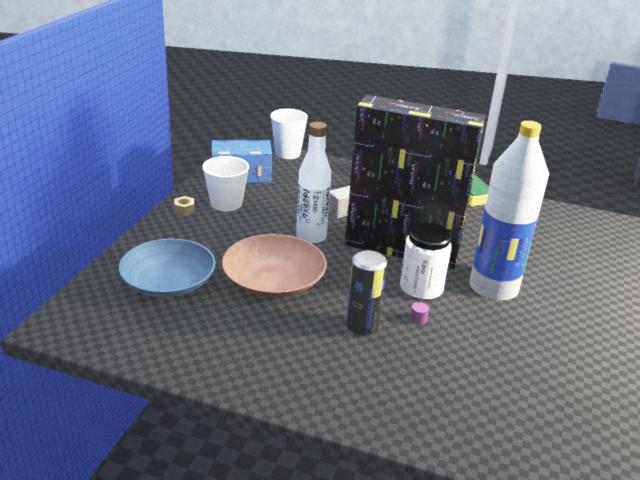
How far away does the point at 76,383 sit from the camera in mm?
1677

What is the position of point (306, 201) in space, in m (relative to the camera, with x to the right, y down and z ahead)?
(-0.025, -0.072, 1.322)

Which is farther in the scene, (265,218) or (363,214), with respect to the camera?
(265,218)

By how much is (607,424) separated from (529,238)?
1.072 ft

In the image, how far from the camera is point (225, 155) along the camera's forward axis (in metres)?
1.518

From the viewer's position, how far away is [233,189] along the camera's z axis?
1419 millimetres

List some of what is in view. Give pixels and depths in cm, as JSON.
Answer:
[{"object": "can", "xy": [366, 292], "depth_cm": 109.0}, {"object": "box", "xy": [249, 154], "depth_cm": 152.4}]

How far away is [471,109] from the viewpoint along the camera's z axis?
13.822ft

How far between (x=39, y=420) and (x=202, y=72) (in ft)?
10.719

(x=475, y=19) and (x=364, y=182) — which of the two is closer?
(x=364, y=182)

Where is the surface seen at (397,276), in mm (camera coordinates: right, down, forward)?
(140, 66, 1288)

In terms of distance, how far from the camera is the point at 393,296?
123.6 centimetres

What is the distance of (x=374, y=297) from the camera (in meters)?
1.098

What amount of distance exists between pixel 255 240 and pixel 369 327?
0.293 metres

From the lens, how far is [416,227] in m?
1.211

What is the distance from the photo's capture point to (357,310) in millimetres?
1113

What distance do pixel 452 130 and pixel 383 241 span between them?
25.9cm

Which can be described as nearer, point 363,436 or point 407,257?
point 363,436
